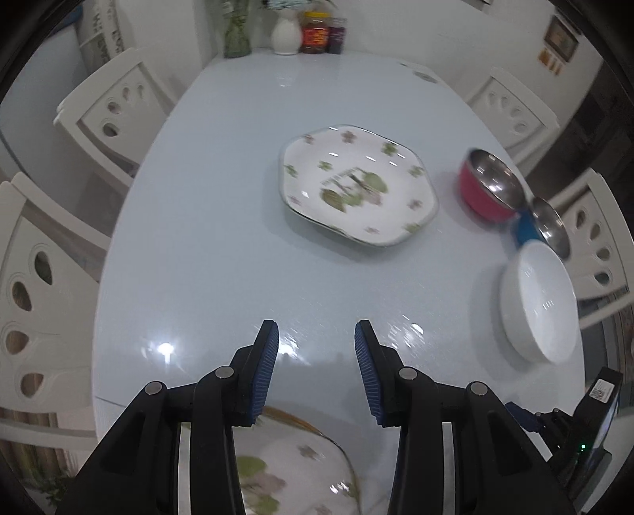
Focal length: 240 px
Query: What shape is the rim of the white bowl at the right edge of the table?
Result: Round
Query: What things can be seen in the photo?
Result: Table, chairs, plates, bowls, jars, vases, gripper
Query: What depth would a depth sensor at the camera report for the pale glossy table at pixel (222, 197)? Use cm. Round it. Answer in JSON.
Result: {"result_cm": 28}
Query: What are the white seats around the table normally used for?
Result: They are used for sitting on.
Query: Measure the straight-line distance from the point at (113, 313) to the floral plate at pixel (356, 185). Use cm. Round it. Answer in JSON.
Result: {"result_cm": 33}
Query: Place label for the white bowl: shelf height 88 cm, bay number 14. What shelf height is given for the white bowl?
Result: 88 cm
